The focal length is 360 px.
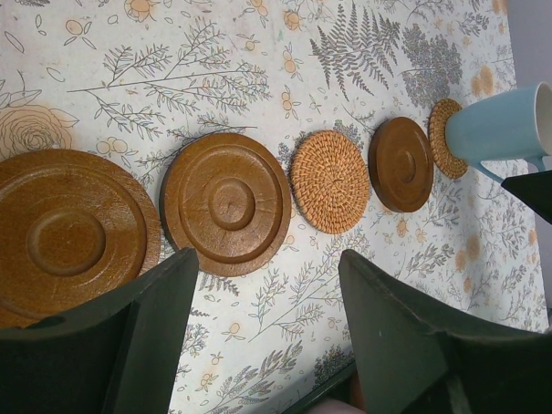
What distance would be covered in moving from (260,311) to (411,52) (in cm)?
35.8

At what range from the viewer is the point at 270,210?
292 mm

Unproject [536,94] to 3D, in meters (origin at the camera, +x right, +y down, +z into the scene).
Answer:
(0.279, -0.121, 0.377)

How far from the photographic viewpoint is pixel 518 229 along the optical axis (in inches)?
23.94

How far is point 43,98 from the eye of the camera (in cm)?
21.0

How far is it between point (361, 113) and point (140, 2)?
0.231 m

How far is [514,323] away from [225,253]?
0.563m

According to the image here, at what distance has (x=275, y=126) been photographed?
12.16 inches

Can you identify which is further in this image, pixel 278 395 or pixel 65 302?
pixel 278 395

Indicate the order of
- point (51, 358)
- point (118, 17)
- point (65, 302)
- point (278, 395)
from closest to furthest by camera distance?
point (51, 358) → point (65, 302) → point (118, 17) → point (278, 395)

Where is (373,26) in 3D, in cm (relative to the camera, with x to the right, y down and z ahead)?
(10.8, -20.0, 39.3)

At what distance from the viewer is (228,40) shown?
28.5cm

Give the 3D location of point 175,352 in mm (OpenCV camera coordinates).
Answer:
(-34, 49, 119)

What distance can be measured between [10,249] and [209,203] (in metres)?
0.122

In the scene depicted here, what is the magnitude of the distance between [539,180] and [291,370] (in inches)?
13.21

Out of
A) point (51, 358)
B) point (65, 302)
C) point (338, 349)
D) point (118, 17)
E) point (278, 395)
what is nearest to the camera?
point (51, 358)

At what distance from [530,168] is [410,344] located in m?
0.731

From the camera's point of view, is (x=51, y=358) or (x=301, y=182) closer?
(x=51, y=358)

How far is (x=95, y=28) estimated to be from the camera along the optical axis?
0.228 meters

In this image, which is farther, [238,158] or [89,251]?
[238,158]

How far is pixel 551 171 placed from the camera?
0.377m

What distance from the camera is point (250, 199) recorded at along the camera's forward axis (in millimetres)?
284

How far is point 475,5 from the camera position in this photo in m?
0.543
